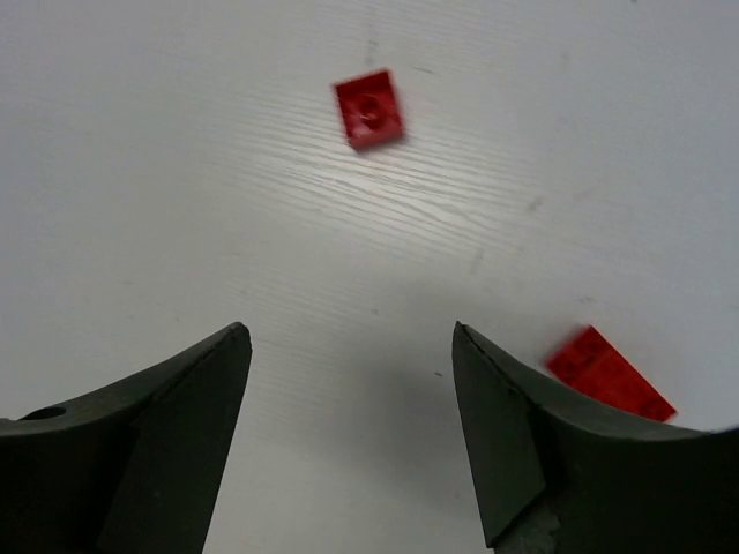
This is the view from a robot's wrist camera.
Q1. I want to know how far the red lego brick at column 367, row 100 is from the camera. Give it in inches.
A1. About 9.3 in.

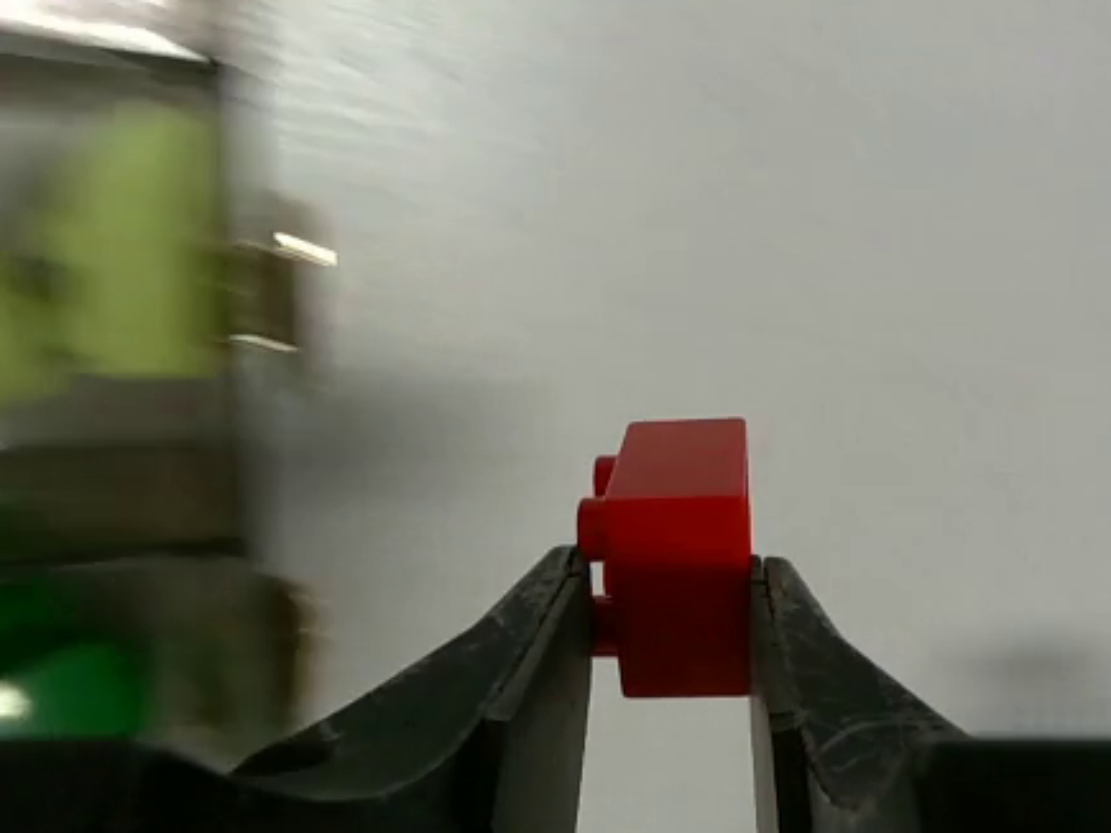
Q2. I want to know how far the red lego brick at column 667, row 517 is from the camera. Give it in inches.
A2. About 5.3 in.

